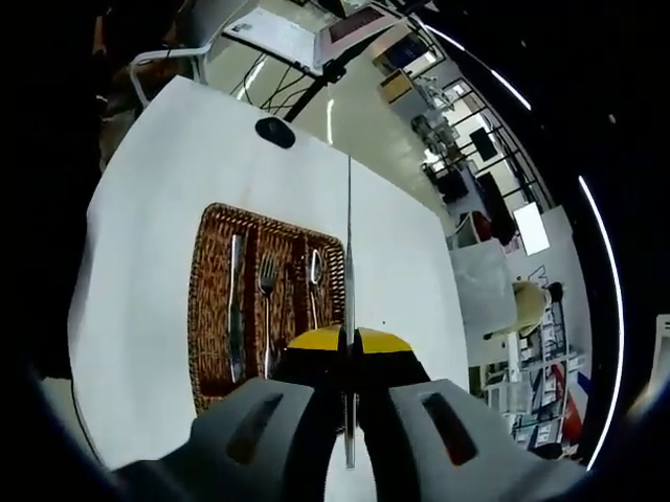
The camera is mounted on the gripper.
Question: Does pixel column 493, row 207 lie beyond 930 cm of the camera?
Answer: nope

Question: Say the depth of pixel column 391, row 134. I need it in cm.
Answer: That's 362.6 cm.

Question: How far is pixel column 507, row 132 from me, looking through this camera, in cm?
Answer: Estimated at 421.7 cm.

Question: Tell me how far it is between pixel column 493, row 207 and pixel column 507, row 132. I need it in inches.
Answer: 88.8 in or so.

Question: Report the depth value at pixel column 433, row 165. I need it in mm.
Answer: About 4501 mm.

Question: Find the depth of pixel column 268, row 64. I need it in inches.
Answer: Somewhere near 75.1 in.

